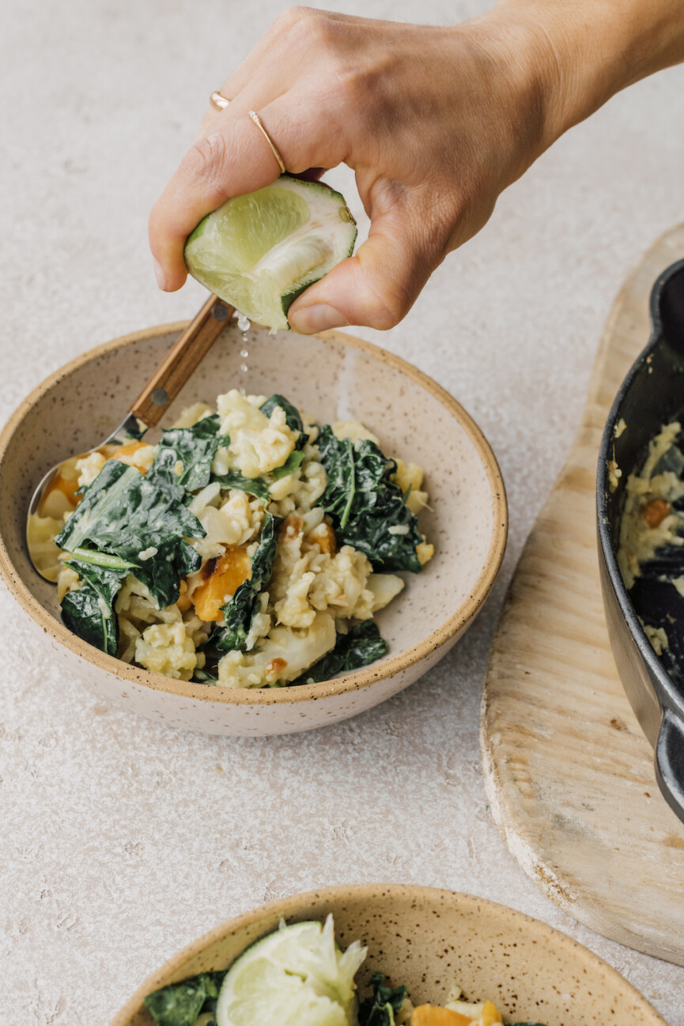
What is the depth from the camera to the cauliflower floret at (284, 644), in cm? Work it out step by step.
Edge pixels: (219, 685), (335, 622)
Real span across the line of sight ≈ 4.5 cm
Span in pixels = √((335 − 219)² + (685 − 622)²) = 132 px
Focal length ≈ 1960 px
Depth = focal length × real span / span in pixels = 1960 × 4.5 / 132 = 66.8 cm
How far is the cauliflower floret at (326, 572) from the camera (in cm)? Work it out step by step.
Edge pixels: (296, 514), (297, 628)
Real span across the line of sight ≈ 4.0 cm
Span in pixels = √((297 − 296)² + (628 − 514)²) = 114 px
Depth = focal length × real span / span in pixels = 1960 × 4.0 / 114 = 68.8 cm
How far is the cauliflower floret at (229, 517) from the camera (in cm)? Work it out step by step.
Edge pixels: (217, 482), (217, 556)
Real span across the line of sight ≈ 2.6 cm
Span in pixels = 556 − 482 = 74 px
Depth = focal length × real span / span in pixels = 1960 × 2.6 / 74 = 68.9 cm
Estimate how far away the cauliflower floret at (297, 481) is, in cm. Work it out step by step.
Edge pixels: (319, 454), (268, 511)
Real span across the line of sight ≈ 2.7 cm
Span in pixels = √((319 − 268)² + (511 − 454)²) = 76 px
Depth = focal length × real span / span in pixels = 1960 × 2.7 / 76 = 69.6 cm
